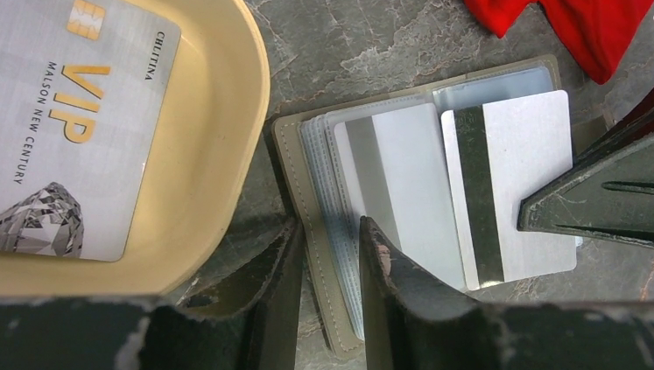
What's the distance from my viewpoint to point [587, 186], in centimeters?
15.7 centimeters
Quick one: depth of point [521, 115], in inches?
6.4 inches
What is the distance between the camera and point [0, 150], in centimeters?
11.2 centimeters
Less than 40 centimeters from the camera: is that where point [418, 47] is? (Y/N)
Y
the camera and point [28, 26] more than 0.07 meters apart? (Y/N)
Y
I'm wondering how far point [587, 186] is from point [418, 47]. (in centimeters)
9.7 centimeters
